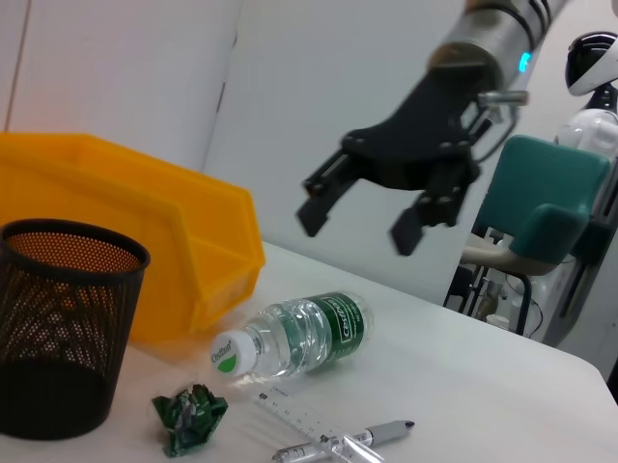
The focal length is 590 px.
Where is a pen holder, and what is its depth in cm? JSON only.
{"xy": [58, 328], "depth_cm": 31.9}
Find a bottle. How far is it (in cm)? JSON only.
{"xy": [295, 339], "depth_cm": 46.0}
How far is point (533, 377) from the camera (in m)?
0.651
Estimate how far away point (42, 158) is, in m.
0.449
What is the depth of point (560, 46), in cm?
255.9
